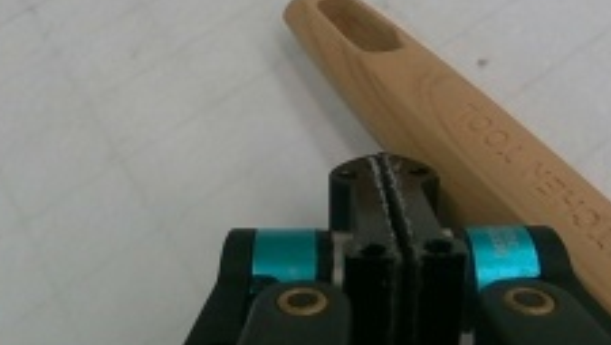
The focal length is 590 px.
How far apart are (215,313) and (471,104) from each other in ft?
0.175

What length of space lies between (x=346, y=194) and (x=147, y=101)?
6.3cm

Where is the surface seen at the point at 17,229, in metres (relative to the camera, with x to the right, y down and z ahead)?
(-0.060, 0.012, 0.124)

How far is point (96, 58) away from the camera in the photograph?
0.474ft

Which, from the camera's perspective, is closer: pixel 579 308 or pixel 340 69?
pixel 579 308

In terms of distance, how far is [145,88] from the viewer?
13.8cm

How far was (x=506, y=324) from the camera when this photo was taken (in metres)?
0.064

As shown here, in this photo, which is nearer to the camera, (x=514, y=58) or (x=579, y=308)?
(x=579, y=308)

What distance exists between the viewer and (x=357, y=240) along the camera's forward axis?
77 mm

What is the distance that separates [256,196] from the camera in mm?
119

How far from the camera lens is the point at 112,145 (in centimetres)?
13.1

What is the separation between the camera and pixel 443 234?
0.077 m

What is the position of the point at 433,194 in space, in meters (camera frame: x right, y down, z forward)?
(0.020, 0.003, 0.093)

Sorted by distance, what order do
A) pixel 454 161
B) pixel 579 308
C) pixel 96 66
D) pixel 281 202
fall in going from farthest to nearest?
pixel 96 66
pixel 281 202
pixel 454 161
pixel 579 308

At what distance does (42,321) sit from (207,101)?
5.6 cm

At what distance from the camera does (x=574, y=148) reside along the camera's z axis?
0.114 metres

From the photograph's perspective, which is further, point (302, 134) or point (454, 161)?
point (302, 134)

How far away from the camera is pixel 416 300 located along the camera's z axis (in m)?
0.073

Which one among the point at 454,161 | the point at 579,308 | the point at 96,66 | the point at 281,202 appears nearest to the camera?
the point at 579,308

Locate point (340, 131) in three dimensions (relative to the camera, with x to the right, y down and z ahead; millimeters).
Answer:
(7, -8, 124)

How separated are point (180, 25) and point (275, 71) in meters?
0.029

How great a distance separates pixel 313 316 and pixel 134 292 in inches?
2.27

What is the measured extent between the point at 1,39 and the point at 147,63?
4.3cm
